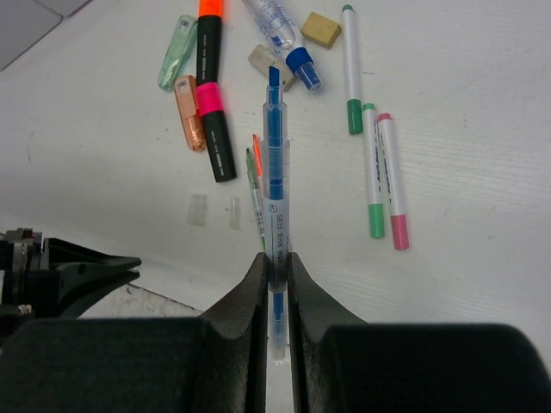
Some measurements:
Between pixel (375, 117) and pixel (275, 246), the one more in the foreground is pixel (275, 246).
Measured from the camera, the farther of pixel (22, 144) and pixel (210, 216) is pixel (22, 144).
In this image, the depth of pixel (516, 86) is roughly 0.275 meters.
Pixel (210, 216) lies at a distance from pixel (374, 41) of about 0.238 meters.
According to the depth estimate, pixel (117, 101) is 0.416 meters from the camera.
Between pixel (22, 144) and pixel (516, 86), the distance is 0.593 meters.
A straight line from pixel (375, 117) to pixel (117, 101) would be 0.313 meters long.
